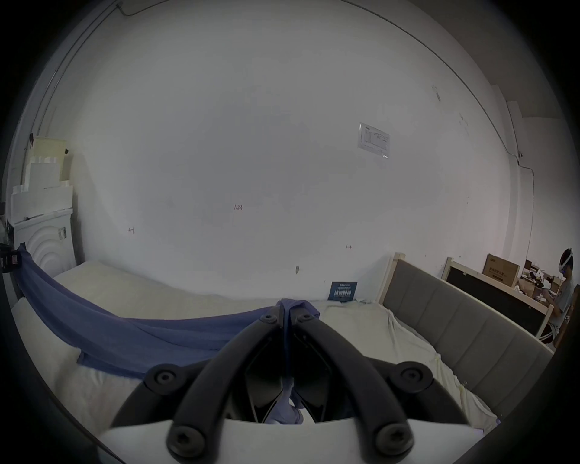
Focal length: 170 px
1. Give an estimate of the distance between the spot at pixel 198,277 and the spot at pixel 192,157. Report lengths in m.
Around 0.617 m
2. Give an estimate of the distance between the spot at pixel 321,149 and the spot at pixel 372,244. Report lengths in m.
Around 0.619 m
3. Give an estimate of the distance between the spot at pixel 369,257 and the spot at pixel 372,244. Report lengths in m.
Around 0.082 m
